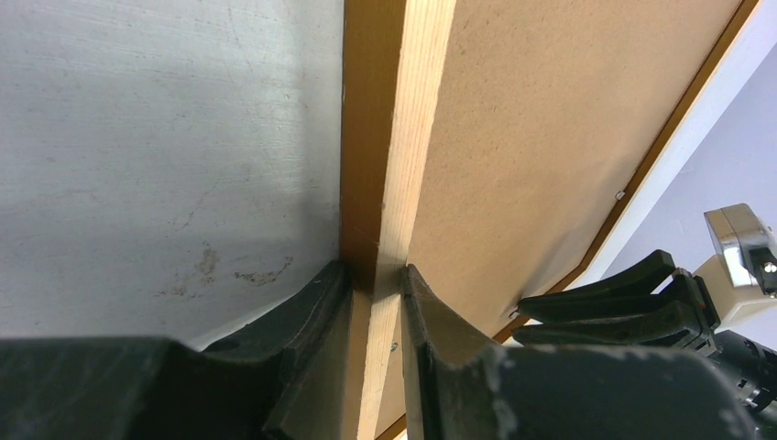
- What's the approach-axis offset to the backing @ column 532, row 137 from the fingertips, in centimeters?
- ~6.4 centimeters
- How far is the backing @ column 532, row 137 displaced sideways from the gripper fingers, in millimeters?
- right 71 millimeters
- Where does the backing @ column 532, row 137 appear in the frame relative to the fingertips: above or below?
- above
